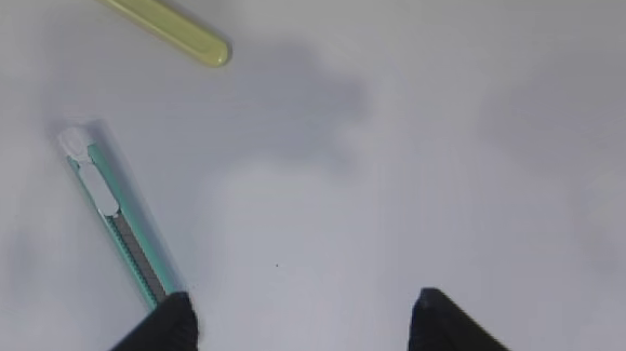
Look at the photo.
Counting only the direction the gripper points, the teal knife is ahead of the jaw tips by 0.145 m.
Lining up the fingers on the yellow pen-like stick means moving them 0.079 m to the left and 0.045 m up.
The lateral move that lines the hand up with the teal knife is 0.089 m to the left.
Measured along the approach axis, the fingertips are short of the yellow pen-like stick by 0.188 m.
